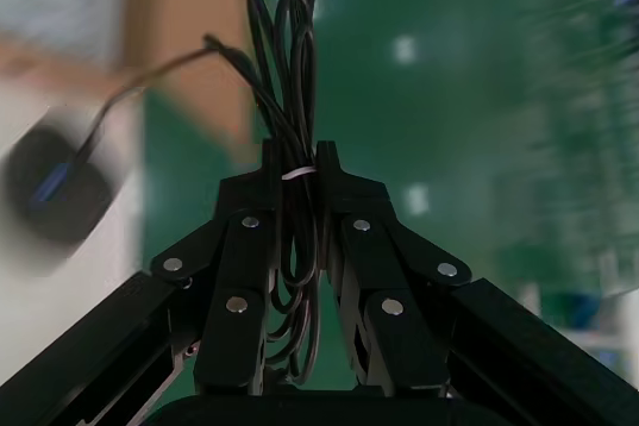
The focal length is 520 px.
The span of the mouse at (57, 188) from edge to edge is eight centimetres.
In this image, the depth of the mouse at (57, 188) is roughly thirty-seven centimetres.
